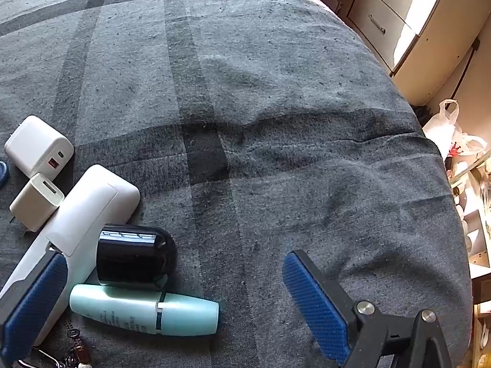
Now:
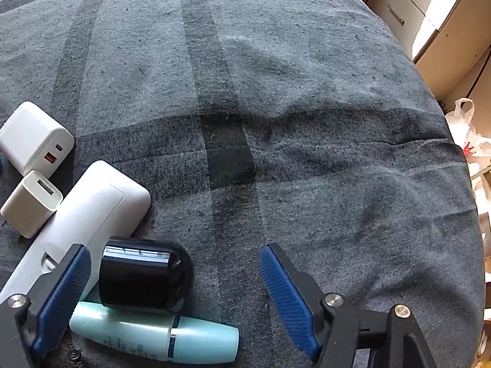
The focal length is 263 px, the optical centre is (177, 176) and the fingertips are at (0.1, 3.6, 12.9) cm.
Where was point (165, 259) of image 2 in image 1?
[151, 240]
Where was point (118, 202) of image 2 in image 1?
[111, 198]
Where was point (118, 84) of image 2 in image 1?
[111, 100]
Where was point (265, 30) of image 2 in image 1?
[240, 48]
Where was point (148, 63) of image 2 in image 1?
[136, 82]
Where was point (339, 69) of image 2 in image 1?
[307, 79]
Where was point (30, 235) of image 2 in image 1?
[36, 229]
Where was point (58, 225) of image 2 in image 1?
[61, 218]
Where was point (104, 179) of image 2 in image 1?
[100, 180]
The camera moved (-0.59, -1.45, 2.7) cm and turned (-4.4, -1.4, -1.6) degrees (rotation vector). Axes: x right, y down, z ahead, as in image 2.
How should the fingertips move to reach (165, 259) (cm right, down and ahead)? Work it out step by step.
In image 1: (151, 240)
Lens distortion: small
Without the rotation = (151, 240) rotated by (4.4, 1.4, 1.6) degrees = (156, 218)
Parallax in y = 218 - 259 = -41 px
Pixels from centre = 218 - 176 = 42 px
Depth = (focal length * move down - pixels from centre * move ahead) / parallax = (263 * (-1.45) - 42 * 2.7) / (-41) = (-381.35 - 113.4) / (-41) = -494.75 / (-41) = 12.1 cm
Right of the camera = (x - centre x) * depth / focal length = (165 - 177) * 12.1 / 263 = -0.6 cm
Down from the camera = (y - centre y) * depth / focal length = (259 - 176) * 12.1 / 263 = 3.8 cm
Offset = (right, down, depth) - fingertips = (-0.6, 3.8, 12.1) - (0.1, 3.6, 12.9) = (-0.7, 0.2, -0.8) cm
Between the fingers? yes
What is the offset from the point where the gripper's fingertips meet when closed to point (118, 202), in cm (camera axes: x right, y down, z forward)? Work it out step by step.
In image 1: (111, 198)
Lens distortion: small
Without the rotation = (111, 198) rotated by (4.4, 1.4, 1.6) degrees = (118, 176)
Parallax in y = 176 - 202 = -26 px
Pixels from centre = 176 - 176 = 0 px
Depth = (focal length * move down - pixels from centre * move ahead) / parallax = (263 * (-1.45) - 0 * 2.7) / (-26) = (-381.35 - 0) / (-26) = -381.35 / (-26) = 14.7 cm
Right of the camera = (x - centre x) * depth / focal length = (118 - 177) * 14.7 / 263 = -3.3 cm
Down from the camera = (y - centre y) * depth / focal length = (202 - 176) * 14.7 / 263 = 1.5 cm
Offset = (right, down, depth) - fingertips = (-3.3, 1.5, 14.7) - (0.1, 3.6, 12.9) = (-3.4, -2.1, 1.8) cm
Between the fingers? no
